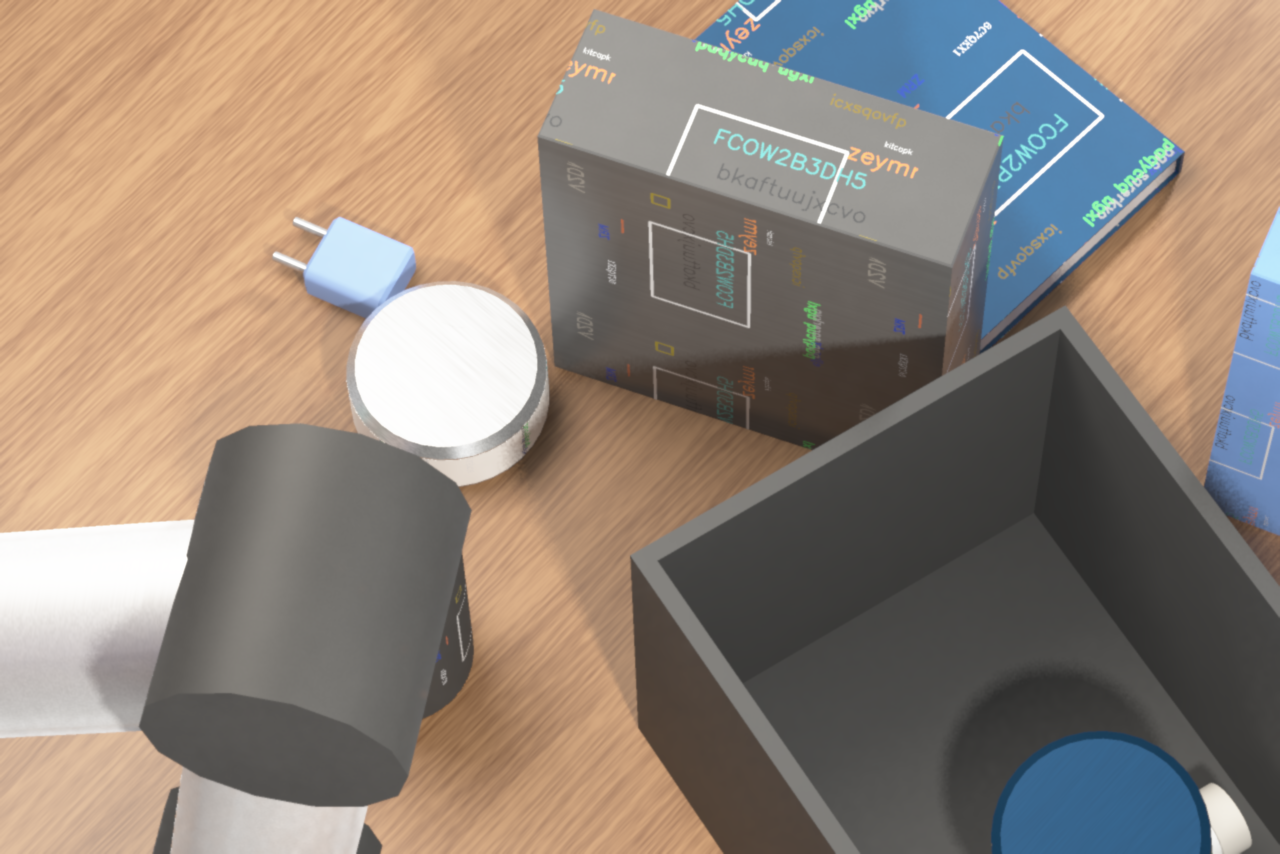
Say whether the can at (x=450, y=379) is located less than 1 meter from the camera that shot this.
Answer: No
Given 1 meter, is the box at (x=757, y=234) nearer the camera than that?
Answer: No
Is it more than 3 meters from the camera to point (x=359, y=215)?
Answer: No
